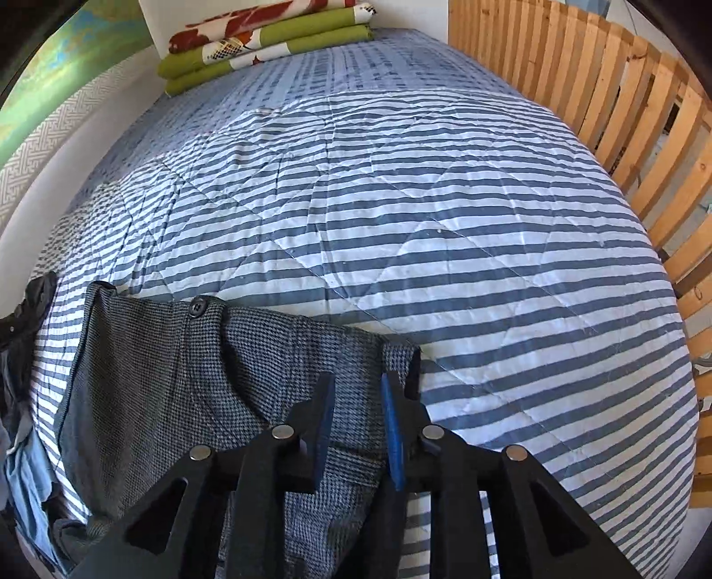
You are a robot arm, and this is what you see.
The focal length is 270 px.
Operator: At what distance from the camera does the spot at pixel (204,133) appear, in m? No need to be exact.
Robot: 0.38 meters
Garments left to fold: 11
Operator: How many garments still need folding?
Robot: There are 11 garments left to fold.
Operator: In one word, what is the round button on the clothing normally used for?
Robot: Fastening
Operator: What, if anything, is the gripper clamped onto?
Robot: Nothing, its jaws are open
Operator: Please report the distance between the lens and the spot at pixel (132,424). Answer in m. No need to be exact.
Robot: 0.16 meters
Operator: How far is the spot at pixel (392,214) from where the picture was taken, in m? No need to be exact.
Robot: 0.23 meters
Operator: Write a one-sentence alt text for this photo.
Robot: A dark grey garment lies on a striped quilted bed in front of an open black gripper.
